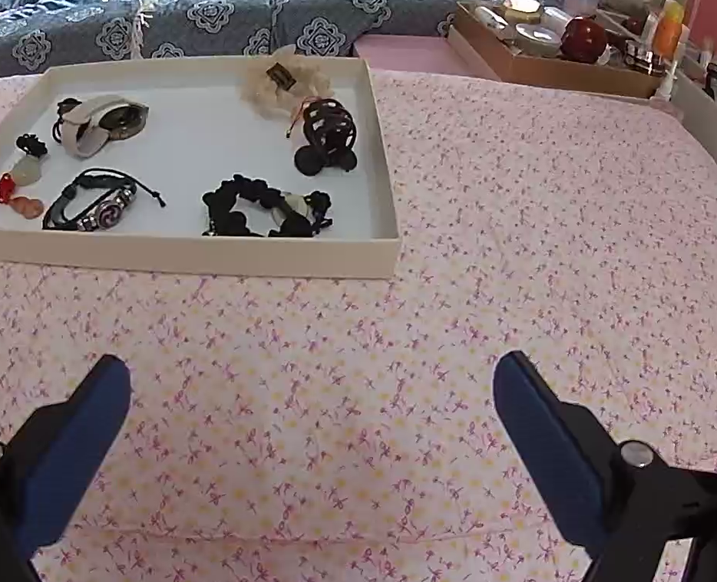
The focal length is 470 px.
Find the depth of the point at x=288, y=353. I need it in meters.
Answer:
0.250 m
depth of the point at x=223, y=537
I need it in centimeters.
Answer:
18.5 cm
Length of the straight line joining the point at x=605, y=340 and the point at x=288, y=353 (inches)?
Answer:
7.7 in
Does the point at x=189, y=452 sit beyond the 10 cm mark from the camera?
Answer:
yep
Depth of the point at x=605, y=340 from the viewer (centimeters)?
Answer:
27.1 cm
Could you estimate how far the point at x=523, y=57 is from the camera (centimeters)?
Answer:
55.4 cm
